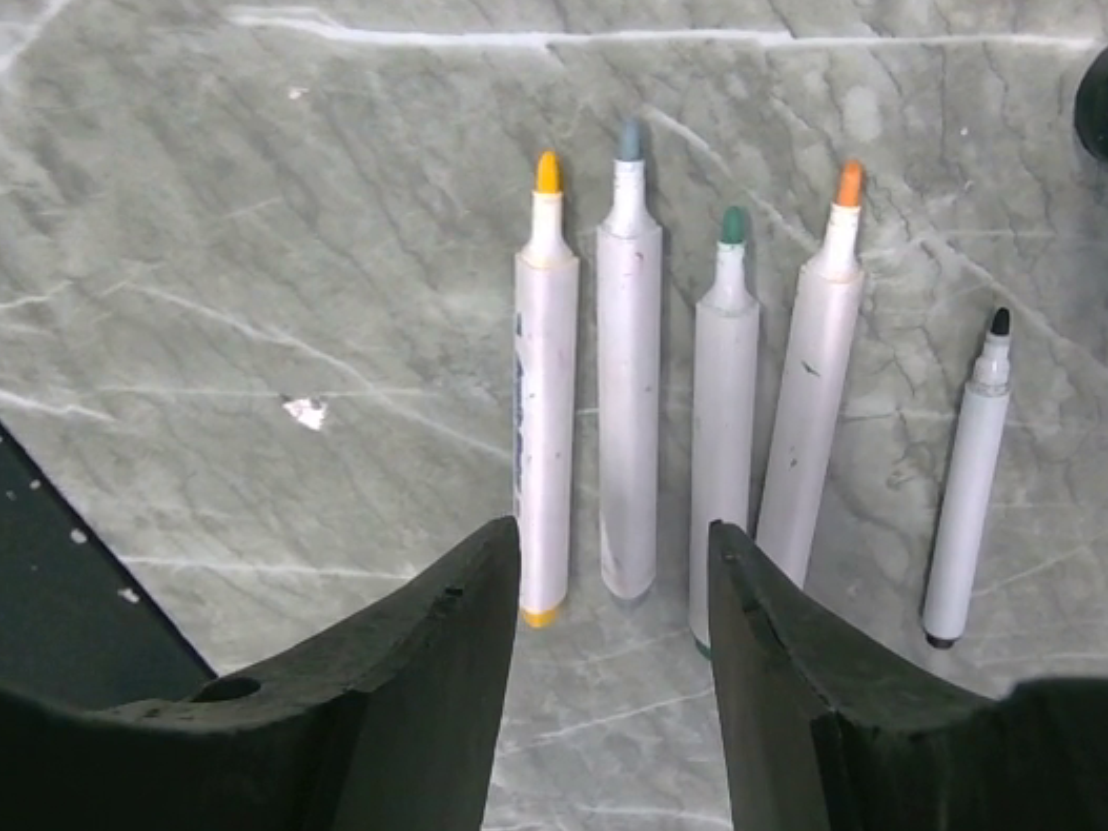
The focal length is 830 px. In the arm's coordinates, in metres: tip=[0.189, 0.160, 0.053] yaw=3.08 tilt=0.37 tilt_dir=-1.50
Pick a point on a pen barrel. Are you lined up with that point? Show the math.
Pen barrel: pixel (980, 432)
Spot straight below the gripper: (624, 439)
Error right in the image ≈ 0.075 m
Error up in the image ≈ 0.006 m
Image right, in the arm's axes = (cos(yaw), sin(yaw)) = (cos(3.08), sin(3.08)) = (-0.998, 0.062)
Image up, in the arm's axes = (-sin(yaw), cos(yaw)) = (-0.062, -0.998)
Move = error right × image right + error up × image up = 0.075 × (-0.998, 0.062) + 0.006 × (-0.062, -0.998) = (-0.075, -0.001) m
New position = tip + move = (0.189, 0.160) + (-0.075, -0.001) = (0.114, 0.159) m
Distance to move = √((-0.075)² + (-0.001)²) = 0.075 m
Lined up (within 0.02 m)? 0.075 ≥ 0.02, so no
